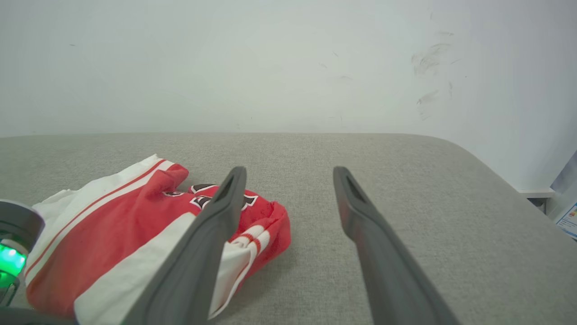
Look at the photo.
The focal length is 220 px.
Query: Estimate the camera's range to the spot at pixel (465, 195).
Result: 26.4 centimetres.
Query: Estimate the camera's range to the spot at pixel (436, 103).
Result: 53.5 centimetres.
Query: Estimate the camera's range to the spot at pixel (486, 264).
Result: 18.8 centimetres.
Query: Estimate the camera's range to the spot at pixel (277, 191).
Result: 26.2 centimetres.
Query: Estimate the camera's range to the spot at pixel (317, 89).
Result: 53.1 centimetres.
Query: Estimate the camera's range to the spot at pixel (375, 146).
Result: 36.9 centimetres.
